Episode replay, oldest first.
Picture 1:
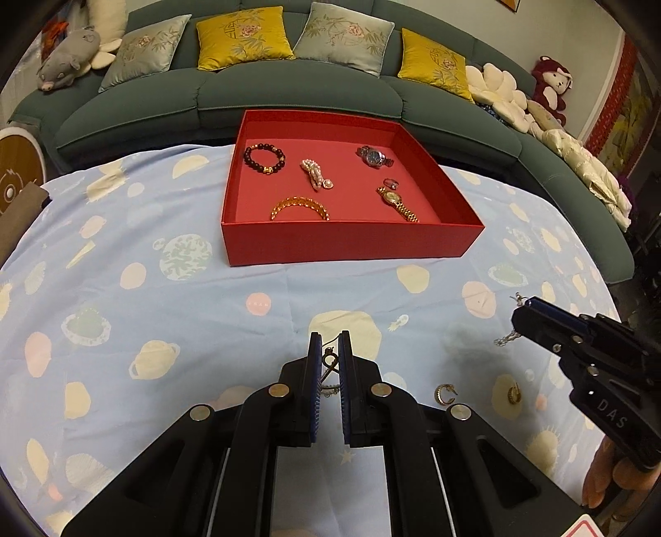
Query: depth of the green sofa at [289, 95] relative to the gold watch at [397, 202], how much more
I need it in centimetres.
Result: About 37cm further away.
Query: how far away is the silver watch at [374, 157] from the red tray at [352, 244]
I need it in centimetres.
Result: Roughly 19cm in a straight line.
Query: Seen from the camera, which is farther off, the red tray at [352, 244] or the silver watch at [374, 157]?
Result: I'd go with the silver watch.
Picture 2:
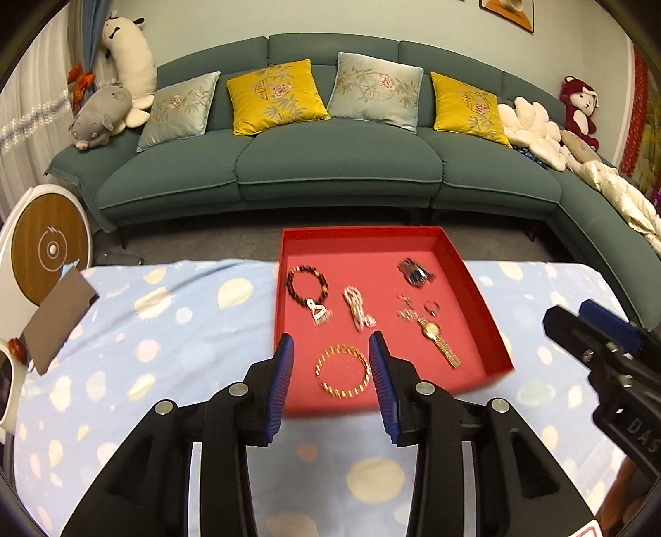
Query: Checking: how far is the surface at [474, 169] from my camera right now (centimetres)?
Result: Around 77cm.
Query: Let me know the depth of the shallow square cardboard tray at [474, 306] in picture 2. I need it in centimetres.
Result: Its depth is about 28cm.
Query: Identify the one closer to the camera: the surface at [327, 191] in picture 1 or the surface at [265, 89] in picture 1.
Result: The surface at [327, 191] in picture 1 is closer to the camera.
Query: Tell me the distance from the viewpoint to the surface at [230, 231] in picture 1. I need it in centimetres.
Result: Close to 17cm.
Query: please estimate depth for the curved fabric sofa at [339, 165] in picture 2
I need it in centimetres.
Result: Depth: 75cm.
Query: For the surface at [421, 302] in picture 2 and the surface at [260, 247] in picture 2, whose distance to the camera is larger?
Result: Farther: the surface at [260, 247] in picture 2
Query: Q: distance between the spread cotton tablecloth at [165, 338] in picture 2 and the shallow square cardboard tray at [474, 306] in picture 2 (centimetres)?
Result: Around 40cm.
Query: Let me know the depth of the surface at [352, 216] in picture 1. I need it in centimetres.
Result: Approximately 26cm.
